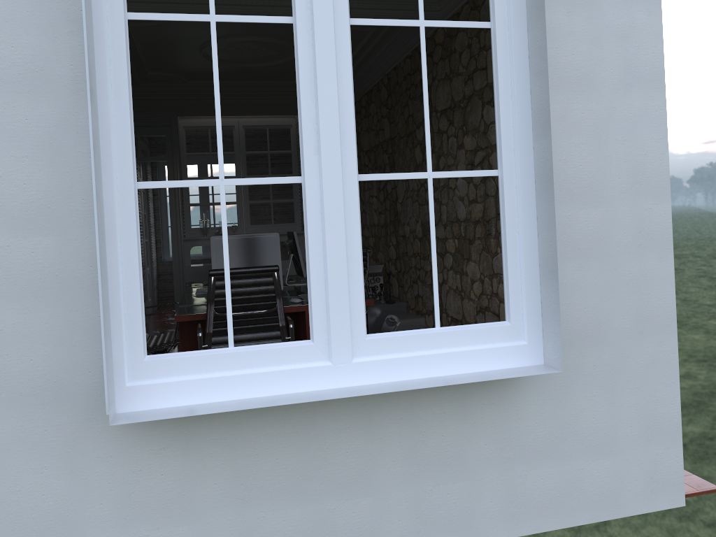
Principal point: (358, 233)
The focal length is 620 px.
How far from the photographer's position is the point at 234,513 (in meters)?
2.17

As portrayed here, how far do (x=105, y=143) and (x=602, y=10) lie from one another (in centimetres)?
197

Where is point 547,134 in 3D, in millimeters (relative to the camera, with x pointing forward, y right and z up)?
(2193, 670, 352)

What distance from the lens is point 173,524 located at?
2.13 m

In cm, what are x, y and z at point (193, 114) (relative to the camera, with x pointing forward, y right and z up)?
(746, -198, 144)

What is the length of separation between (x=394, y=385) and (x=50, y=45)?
63.2 inches

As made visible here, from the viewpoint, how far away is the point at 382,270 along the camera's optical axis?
6.51m

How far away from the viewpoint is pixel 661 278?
258cm

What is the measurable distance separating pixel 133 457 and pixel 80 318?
50 cm

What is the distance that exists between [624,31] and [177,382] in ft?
7.19

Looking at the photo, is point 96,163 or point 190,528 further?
point 190,528

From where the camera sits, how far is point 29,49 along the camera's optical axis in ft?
6.63

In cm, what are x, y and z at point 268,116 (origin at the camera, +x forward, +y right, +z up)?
(802, -116, 152)

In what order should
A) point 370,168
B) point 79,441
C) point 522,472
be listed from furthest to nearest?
1. point 370,168
2. point 522,472
3. point 79,441

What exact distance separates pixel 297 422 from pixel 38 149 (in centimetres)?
128

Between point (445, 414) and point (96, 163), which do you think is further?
point (445, 414)

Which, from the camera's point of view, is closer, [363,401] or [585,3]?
[363,401]

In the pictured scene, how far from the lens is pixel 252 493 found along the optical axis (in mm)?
2186

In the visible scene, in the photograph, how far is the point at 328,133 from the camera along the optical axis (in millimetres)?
2113

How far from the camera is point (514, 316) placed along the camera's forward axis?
229 centimetres

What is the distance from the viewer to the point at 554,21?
8.08 ft

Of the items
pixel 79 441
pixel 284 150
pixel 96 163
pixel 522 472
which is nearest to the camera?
pixel 96 163

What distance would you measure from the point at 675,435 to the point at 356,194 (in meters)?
1.71
